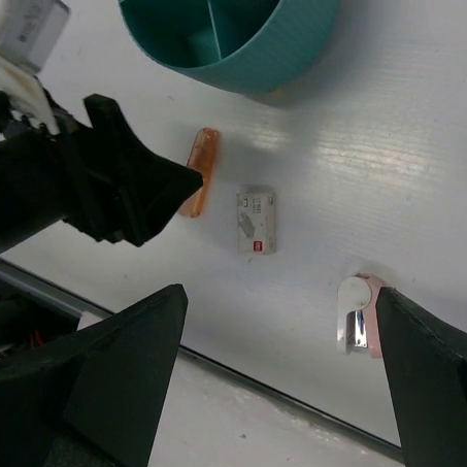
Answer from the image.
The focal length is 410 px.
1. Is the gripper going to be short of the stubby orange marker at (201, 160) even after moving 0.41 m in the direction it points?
no
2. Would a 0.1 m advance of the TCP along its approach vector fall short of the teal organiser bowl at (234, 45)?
yes
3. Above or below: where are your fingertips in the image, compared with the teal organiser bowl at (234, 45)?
In the image, the fingertips are below the teal organiser bowl at (234, 45).
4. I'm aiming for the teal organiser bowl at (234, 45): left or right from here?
The answer is left.
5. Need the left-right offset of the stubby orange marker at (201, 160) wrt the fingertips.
0.081 m left, roughly.
